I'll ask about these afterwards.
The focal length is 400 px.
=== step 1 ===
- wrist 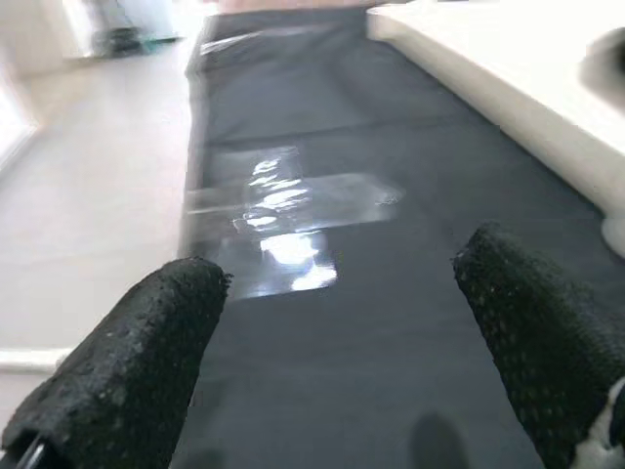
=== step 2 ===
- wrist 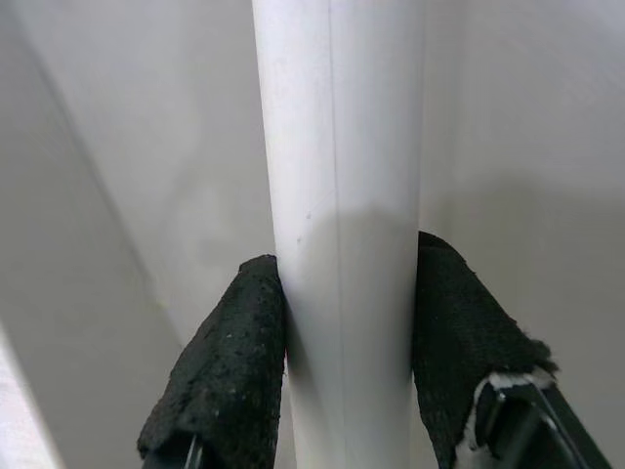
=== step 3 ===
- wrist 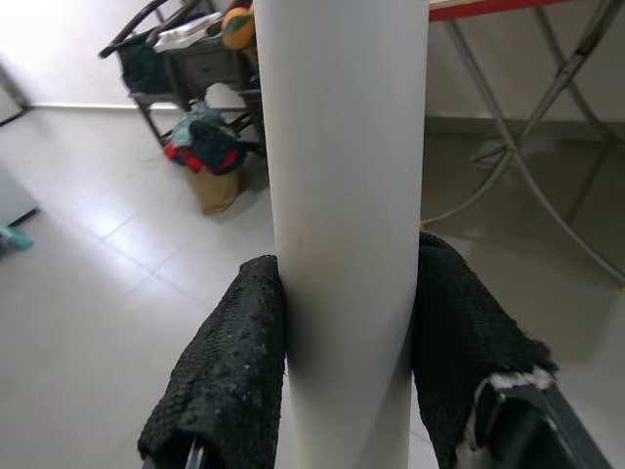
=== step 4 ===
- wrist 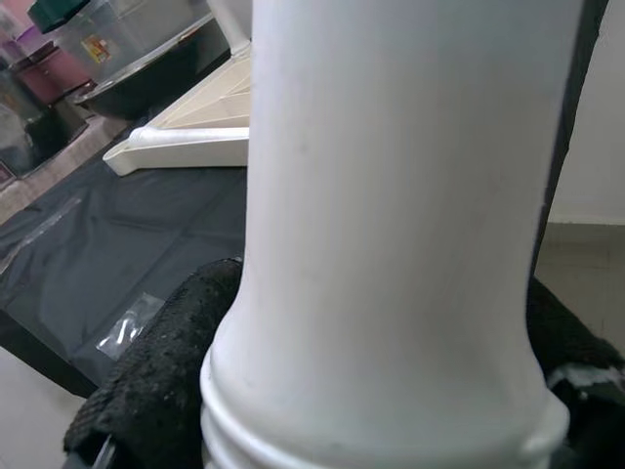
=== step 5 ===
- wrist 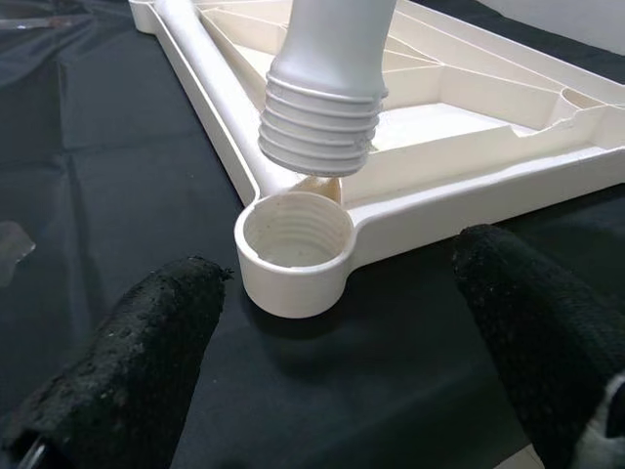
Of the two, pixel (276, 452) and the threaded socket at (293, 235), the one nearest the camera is pixel (276, 452).
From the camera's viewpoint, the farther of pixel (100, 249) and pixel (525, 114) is pixel (525, 114).
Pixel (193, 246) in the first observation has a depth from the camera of 22.5 cm.
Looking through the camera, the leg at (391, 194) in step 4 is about 6.6 cm away.
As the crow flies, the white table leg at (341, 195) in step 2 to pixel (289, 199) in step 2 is 1.0 cm.
